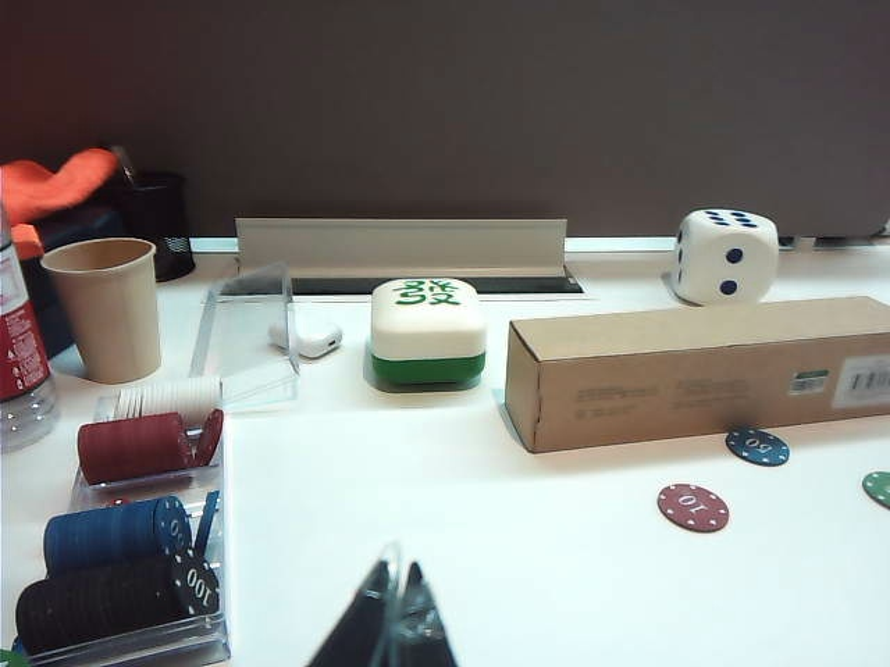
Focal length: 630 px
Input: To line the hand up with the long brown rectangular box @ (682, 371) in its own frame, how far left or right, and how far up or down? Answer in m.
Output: The gripper should go 0.150 m to the right and 0.136 m down.
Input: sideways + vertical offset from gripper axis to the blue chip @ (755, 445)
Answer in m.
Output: In the end effector's frame, pointing the fingers straight at the blue chip @ (755, 445) calls for a shift of 0.202 m to the right and 0.185 m down.
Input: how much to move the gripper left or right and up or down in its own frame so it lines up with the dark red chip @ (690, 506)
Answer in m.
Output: To line the gripper up with the dark red chip @ (690, 506) in its own frame, it should move 0.140 m to the right and 0.181 m down.
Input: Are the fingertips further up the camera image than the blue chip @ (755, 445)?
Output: No.
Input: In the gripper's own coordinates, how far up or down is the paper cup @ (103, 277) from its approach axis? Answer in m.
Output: The up/down offset of the paper cup @ (103, 277) from the tool axis, in the gripper frame, is 0.098 m down.
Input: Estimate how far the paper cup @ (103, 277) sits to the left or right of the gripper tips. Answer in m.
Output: Close to 0.238 m to the left.
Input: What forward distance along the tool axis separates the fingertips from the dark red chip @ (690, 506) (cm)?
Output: It's 20.5 cm.
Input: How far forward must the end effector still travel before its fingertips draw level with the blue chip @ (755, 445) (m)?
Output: Looks like 0.266 m.
